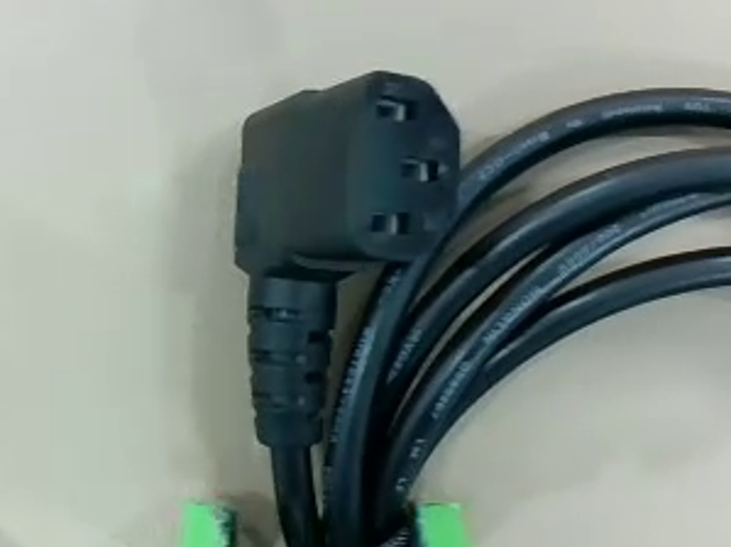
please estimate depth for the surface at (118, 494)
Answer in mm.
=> Around 150 millimeters.
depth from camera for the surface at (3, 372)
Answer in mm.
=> 144 millimeters.
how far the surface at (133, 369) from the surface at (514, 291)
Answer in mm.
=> I get 65 millimeters.
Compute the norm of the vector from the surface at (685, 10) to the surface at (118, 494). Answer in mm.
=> I get 131 millimeters.
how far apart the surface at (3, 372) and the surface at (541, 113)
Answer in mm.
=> They're about 102 millimeters apart.
